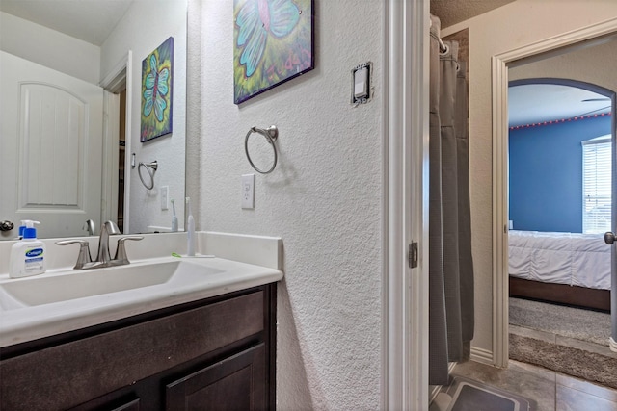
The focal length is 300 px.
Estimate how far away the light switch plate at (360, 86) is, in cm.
81.5
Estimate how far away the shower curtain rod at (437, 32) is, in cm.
150.8
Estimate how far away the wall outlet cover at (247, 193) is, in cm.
112.2
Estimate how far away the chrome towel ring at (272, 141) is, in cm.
103.6
